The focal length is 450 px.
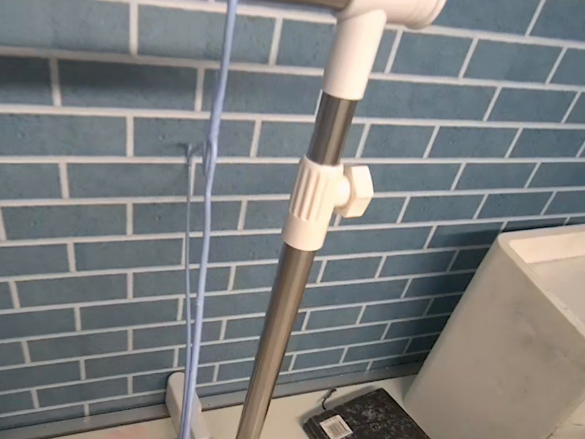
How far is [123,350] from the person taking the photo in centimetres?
54.3

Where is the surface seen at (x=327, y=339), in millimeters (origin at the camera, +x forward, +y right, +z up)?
(698, 49, -180)

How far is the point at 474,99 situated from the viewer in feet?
1.904

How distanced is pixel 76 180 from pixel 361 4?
0.307 m

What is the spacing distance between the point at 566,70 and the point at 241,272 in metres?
0.438

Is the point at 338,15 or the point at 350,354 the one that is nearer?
the point at 338,15

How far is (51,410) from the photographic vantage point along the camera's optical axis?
0.540 m

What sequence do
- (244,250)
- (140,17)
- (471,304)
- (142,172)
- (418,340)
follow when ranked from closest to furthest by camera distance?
(140,17) → (142,172) → (244,250) → (471,304) → (418,340)

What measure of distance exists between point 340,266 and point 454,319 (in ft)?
0.534

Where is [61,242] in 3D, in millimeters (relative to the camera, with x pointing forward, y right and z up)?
(440, -242, -23)

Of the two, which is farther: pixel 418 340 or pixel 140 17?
pixel 418 340

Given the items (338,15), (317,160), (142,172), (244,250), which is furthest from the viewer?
(244,250)

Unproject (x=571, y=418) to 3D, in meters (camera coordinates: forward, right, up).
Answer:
(0.498, 0.290, -0.200)

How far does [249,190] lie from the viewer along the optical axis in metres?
0.510

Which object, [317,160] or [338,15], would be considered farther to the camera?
[317,160]

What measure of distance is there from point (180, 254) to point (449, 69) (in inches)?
13.54

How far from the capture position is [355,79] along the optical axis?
0.825 feet

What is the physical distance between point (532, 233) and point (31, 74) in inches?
23.00

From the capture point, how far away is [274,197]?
0.528 m

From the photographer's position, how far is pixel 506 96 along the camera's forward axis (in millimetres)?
600

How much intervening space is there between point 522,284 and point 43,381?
584mm

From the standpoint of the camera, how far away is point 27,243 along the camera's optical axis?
1.394 feet

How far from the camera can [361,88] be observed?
0.256m
